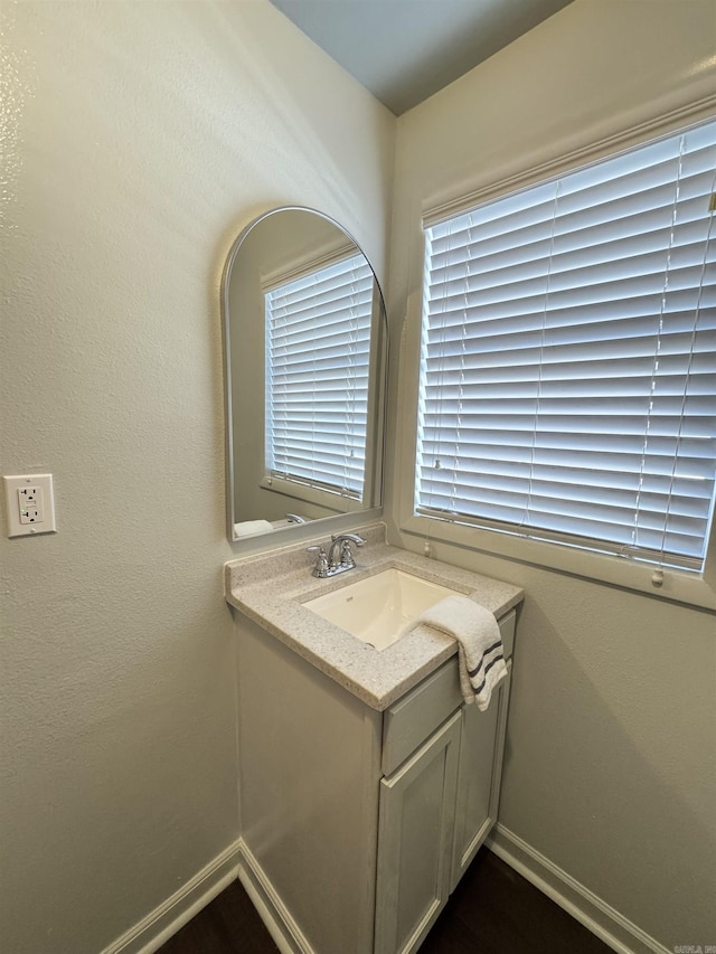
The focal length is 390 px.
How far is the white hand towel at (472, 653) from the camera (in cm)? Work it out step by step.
Edge pixels: (426, 610), (486, 710)
Physical size ≈ 29.3 cm
Size in the image = √((486 − 426)² + (710 − 610)²) = 117 px
Depth = focal length × physical size / size in the image = 390 × 29.3 / 117 = 97.7 cm
